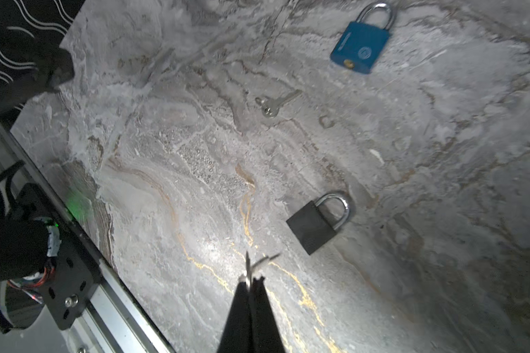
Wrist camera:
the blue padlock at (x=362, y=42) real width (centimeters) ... 4
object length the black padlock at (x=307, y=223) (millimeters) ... 51
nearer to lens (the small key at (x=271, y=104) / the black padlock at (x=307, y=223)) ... black padlock
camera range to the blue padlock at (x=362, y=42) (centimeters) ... 20
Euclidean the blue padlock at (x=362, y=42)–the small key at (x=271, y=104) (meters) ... 0.09
